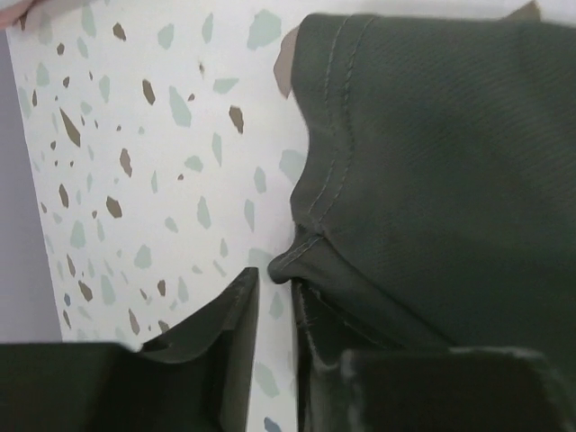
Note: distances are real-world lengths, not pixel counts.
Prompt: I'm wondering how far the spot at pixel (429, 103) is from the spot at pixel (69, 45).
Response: about 23.2 centimetres

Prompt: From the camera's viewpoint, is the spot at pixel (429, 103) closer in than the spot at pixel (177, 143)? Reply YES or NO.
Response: YES

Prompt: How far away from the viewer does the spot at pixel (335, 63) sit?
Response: about 11.3 centimetres

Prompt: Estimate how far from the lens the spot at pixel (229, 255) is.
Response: about 17.7 centimetres

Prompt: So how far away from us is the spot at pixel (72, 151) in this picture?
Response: about 25.1 centimetres

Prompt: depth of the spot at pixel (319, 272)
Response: about 13.8 centimetres

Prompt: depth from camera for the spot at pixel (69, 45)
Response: about 22.1 centimetres

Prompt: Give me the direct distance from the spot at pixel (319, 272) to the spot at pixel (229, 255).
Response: about 5.8 centimetres

